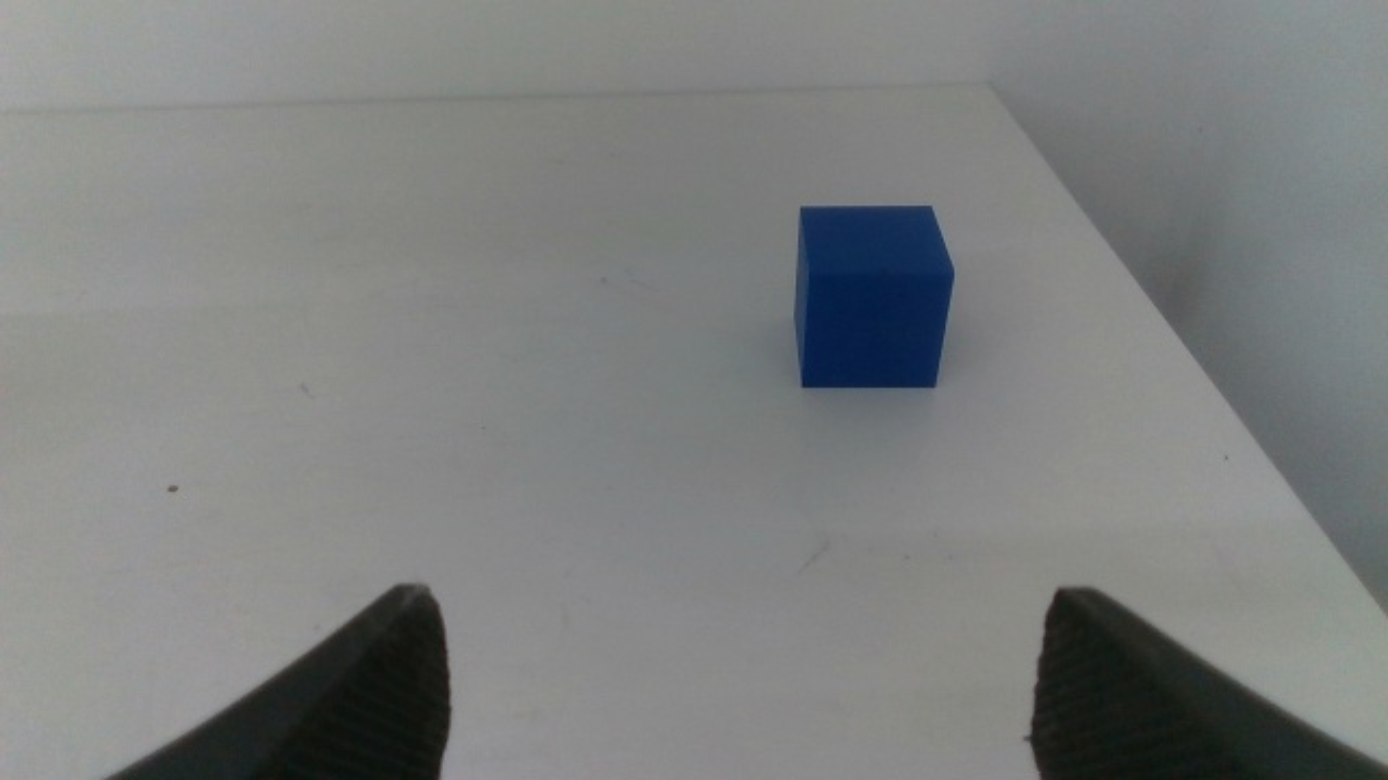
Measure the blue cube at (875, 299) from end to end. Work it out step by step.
Actual span ≈ 6.9 cm
Endpoints: (875, 206), (875, 386)
Span in pixels = 386 - 206 = 180 px
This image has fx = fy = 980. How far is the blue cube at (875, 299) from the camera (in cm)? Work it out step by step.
Distance = focal length · actual span / span in pixels = 980 · 6.9 / 180 = 37.6 cm
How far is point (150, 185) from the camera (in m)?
0.509
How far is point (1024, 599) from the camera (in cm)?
29.0
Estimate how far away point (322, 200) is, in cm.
49.6
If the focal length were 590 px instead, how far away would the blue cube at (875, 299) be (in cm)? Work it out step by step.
Distance = focal length · actual span / span in pixels = 590 · 6.9 / 180 = 22.6 cm
